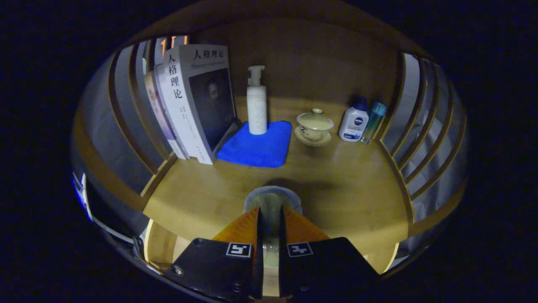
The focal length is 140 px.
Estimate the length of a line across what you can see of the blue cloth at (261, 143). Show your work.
Real size ~ 12.9 cm
Opposite edges: (227, 141), (288, 145)
Size in the image = sqrt((288 - 227)**2 + (145 - 141)**2) = 61 px
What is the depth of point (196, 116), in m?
0.184
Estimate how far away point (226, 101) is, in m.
0.277
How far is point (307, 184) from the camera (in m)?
0.223
